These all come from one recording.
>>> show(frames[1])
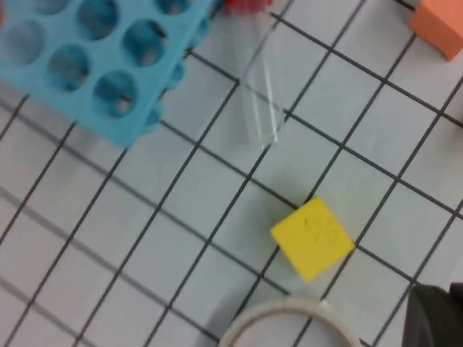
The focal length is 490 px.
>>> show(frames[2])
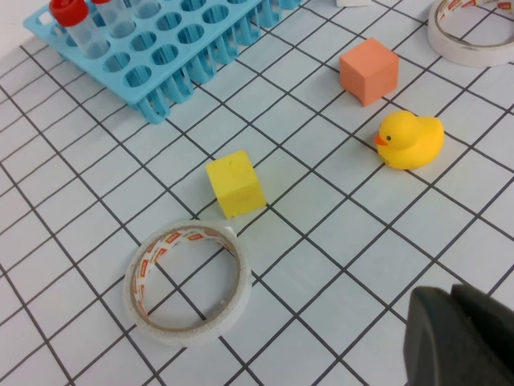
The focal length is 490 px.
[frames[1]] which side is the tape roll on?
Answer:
right
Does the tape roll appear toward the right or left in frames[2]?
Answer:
left
